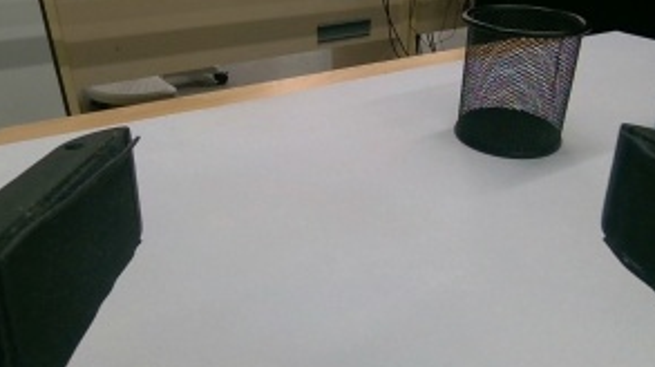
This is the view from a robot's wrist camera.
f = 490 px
Operator: So how far away from us is the cup near 524,39 in this picture?
Robot: 32.5 centimeters
Operator: How long is it, the cup near 524,39?
Robot: 12.3 centimeters
Operator: Edge to edge, how wide is the cup near 524,39?
Robot: 7.5 centimeters
